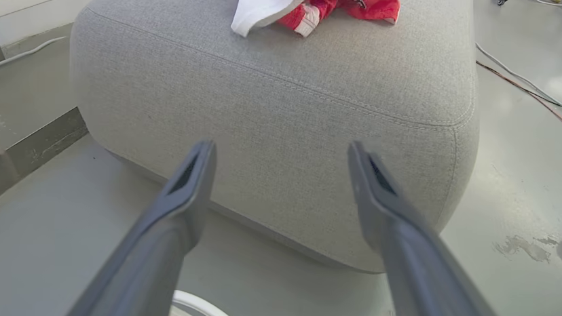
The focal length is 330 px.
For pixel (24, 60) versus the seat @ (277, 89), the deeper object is pixel (24, 60).
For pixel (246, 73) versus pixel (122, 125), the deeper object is pixel (122, 125).
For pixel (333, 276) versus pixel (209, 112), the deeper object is pixel (333, 276).
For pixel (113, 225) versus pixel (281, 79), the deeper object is pixel (113, 225).
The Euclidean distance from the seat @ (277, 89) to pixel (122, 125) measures 23.5 cm.
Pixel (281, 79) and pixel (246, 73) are 3.8 cm apart.
